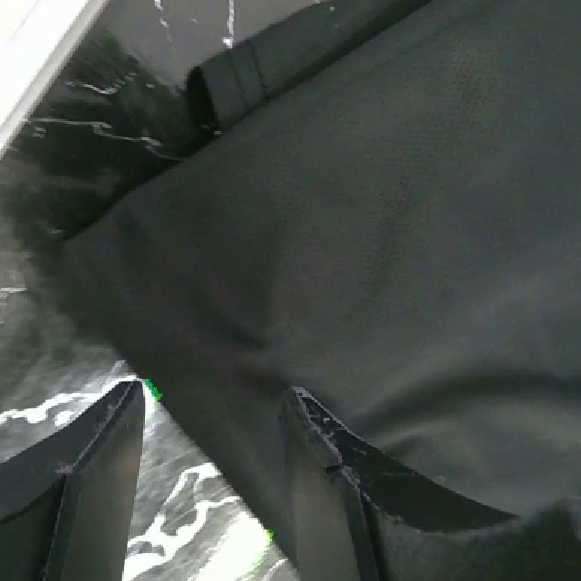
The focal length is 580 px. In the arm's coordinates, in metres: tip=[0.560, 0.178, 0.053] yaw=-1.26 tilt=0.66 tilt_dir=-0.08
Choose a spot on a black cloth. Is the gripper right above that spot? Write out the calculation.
Black cloth: at (441, 238)
Going straight down, the gripper lands at: (180, 357)
Gap right in the picture ≈ 0.089 m
Gap up in the picture ≈ 0.035 m
Picture right, in the arm's axes = (cos(yaw), sin(yaw)) = (cos(-1.26), sin(-1.26)) = (0.306, -0.952)
Picture up, in the arm's axes = (-sin(yaw), cos(yaw)) = (0.952, 0.306)
Move = gap right · picture right + gap up · picture up = 0.089 · (0.306, -0.952) + 0.035 · (0.952, 0.306) = (0.061, -0.074) m
Goal = tip + move = (0.560, 0.178) + (0.061, -0.074) = (0.621, 0.104) m
Distance to move = √(0.061² + (-0.074)²) = 0.096 m
Lined up (within 0.02 m)? 0.096 ≥ 0.02, so no
